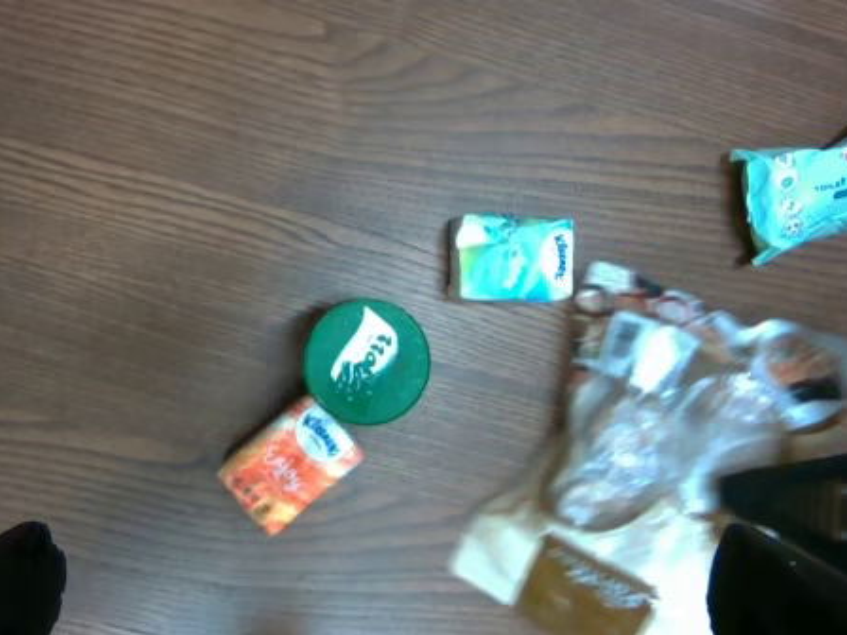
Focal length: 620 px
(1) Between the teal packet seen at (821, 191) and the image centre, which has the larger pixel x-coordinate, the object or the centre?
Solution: the object
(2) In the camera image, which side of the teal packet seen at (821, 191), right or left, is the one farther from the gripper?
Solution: right
